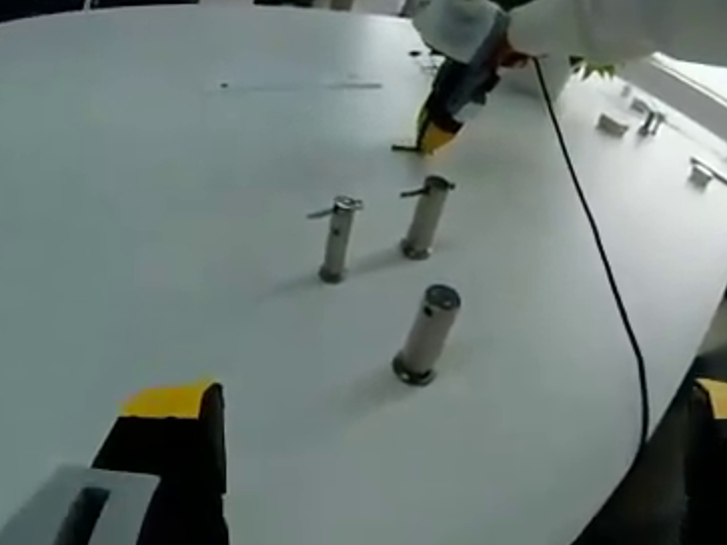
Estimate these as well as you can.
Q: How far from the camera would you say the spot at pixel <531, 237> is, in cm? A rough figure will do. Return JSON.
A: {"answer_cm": 39}
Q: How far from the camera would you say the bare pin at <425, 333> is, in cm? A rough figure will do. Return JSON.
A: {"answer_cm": 22}
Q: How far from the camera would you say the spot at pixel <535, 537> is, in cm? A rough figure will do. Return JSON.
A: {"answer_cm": 18}
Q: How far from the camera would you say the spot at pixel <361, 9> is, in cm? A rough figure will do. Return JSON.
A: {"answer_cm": 280}
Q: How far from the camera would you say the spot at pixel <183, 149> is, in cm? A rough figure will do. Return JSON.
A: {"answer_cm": 38}
